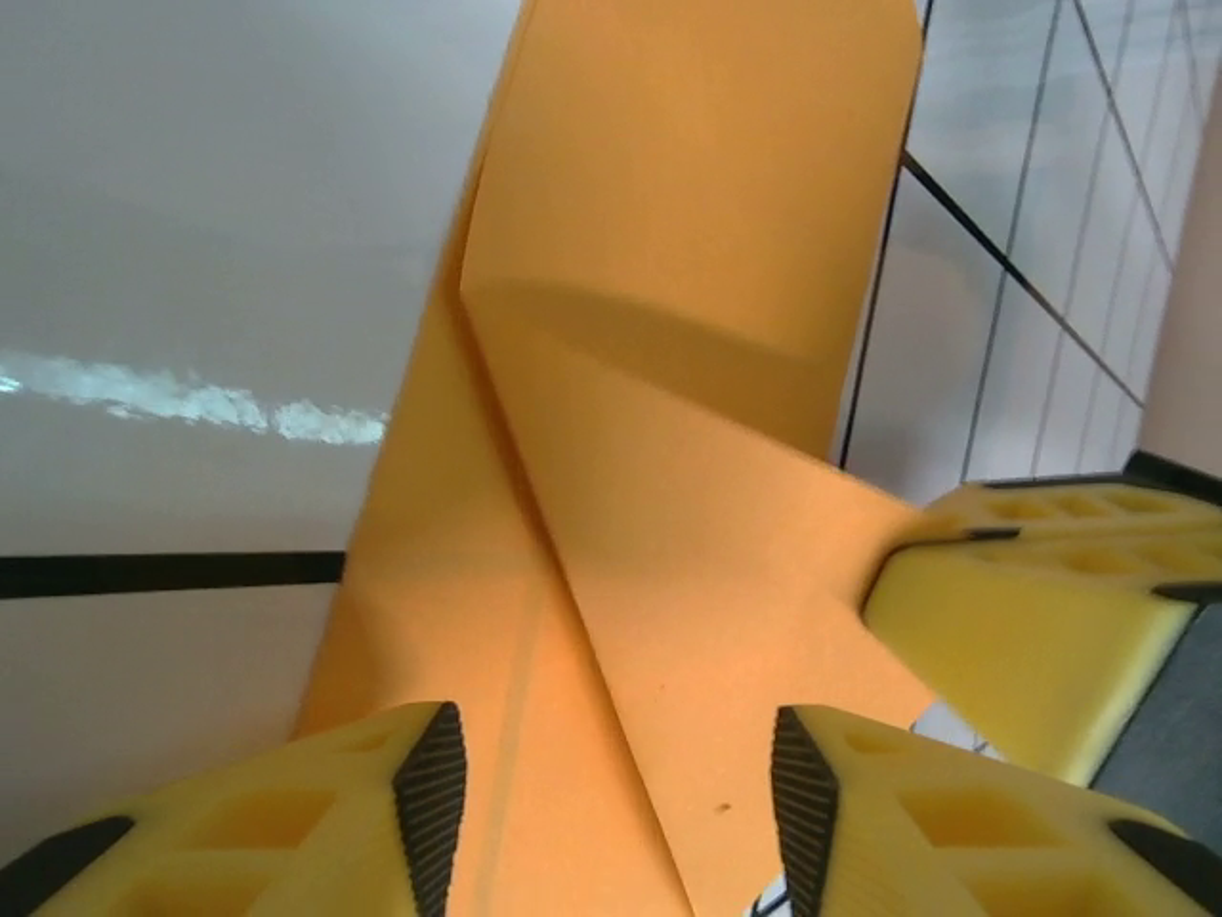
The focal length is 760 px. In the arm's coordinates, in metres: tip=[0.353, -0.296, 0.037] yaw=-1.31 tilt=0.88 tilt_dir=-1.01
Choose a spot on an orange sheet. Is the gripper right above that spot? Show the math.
Orange sheet: pixel (608, 553)
Where the gripper would land: (479, 668)
Gap right in the picture ≈ 0.021 m
Gap up in the picture ≈ 0.013 m
Picture right, in the arm's axes = (cos(yaw), sin(yaw)) = (cos(-1.31), sin(-1.31)) = (0.258, -0.966)
Picture up, in the arm's axes = (-sin(yaw), cos(yaw)) = (0.966, 0.258)
Move = gap right * picture right + gap up * picture up = 0.021 * (0.258, -0.966) + 0.013 * (0.966, 0.258) = (0.018, -0.017) m
Goal = tip + move = (0.353, -0.296) + (0.018, -0.017) = (0.371, -0.313) m
Distance to move = sqrt(0.018^2 + (-0.017)^2) = 0.025 m
Lined up (within 0.02 m)? 0.025 >= 0.02, so no
